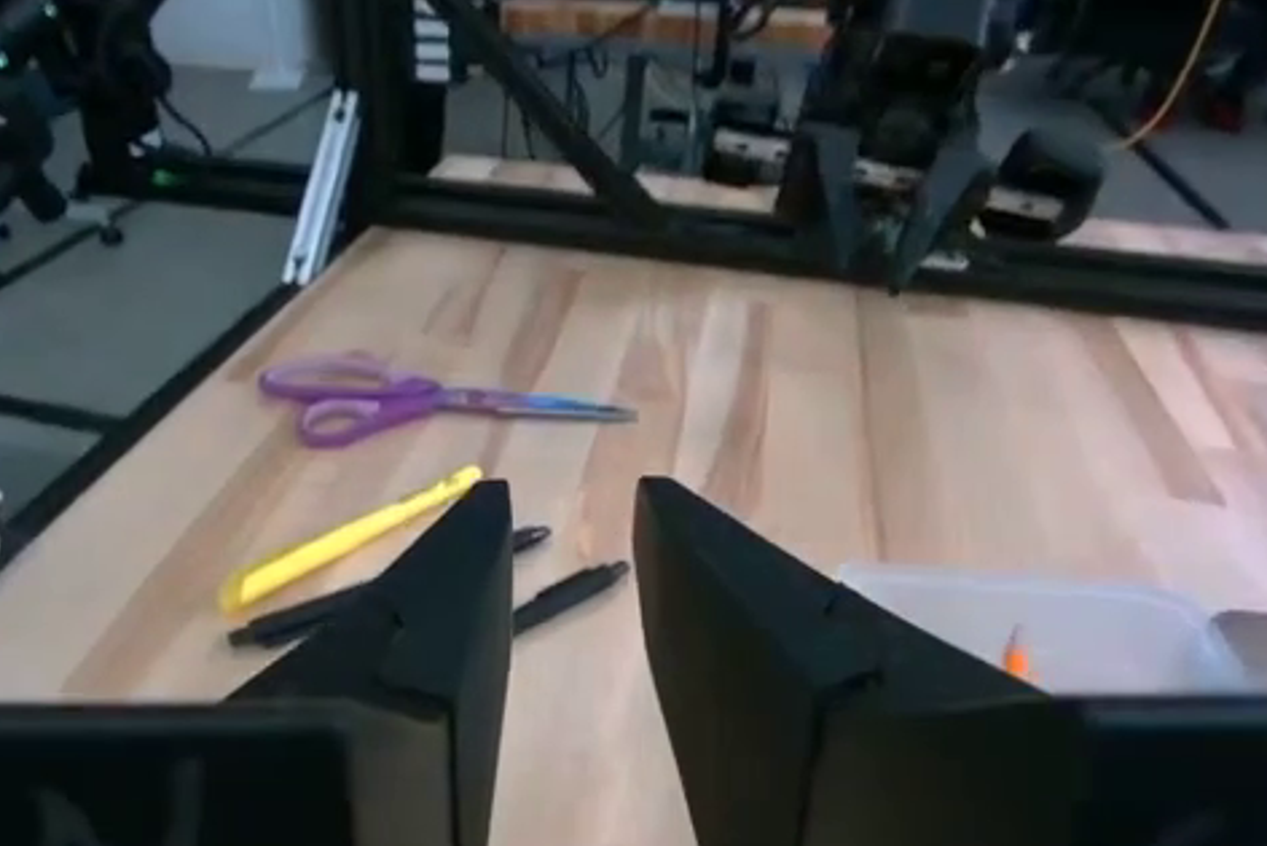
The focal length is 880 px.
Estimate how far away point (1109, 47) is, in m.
3.540
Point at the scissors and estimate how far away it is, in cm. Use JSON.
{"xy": [361, 396], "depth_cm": 48.7}
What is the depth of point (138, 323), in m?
2.298
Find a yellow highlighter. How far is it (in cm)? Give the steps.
Position in the image: (336, 543)
Opposite edges: (218, 602), (482, 470)
Span in the image = √((482 - 218)² + (602 - 470)²) = 295 px
True span ≈ 13.8 cm
Depth = focal length × true span / span in the image = 880 × 13.8 / 295 = 41.2 cm
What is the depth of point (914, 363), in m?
0.533
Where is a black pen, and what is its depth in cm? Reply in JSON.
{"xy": [594, 581], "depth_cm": 36.9}
